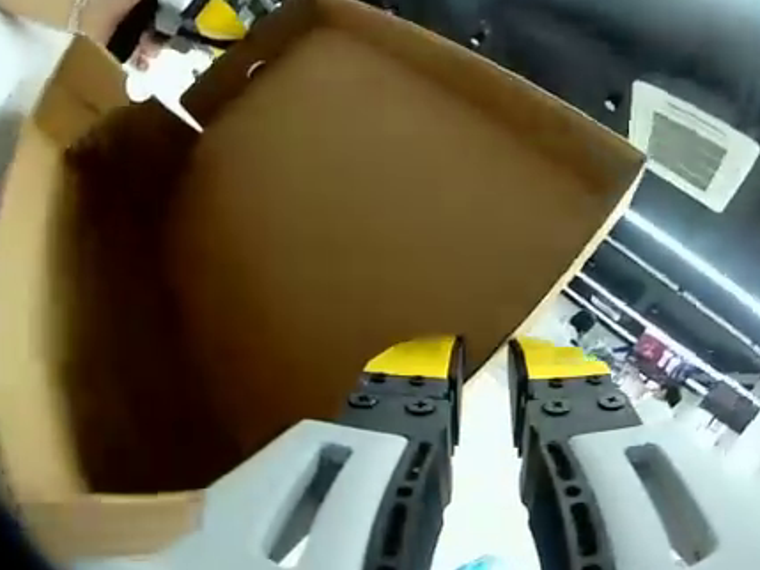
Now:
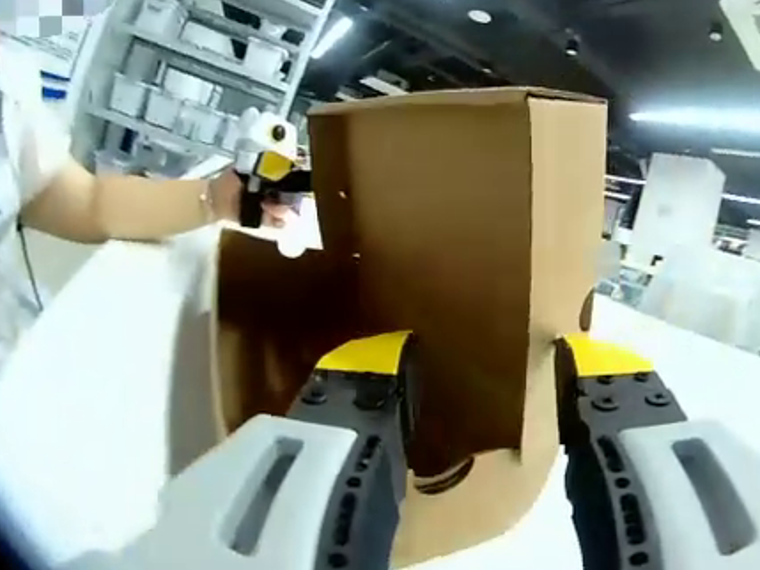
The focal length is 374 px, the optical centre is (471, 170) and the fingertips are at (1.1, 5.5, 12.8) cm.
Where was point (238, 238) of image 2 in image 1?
[91, 58]
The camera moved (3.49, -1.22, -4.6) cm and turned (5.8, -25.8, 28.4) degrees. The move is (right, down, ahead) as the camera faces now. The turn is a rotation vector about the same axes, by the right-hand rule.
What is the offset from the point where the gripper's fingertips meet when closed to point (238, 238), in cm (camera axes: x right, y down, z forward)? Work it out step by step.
Same point in image 1: (91, 58)
Lens distortion: too large to triangulate
Depth ≈ 27.8 cm
Right of the camera ≈ -20.5 cm
Down from the camera ≈ 5.9 cm
From the fingertips = (right, down, depth) - fingertips = (-20.5, 5.9, 27.8) - (1.1, 5.5, 12.8) = (-21.6, 0.4, 15.0) cm
Between the fingers? no
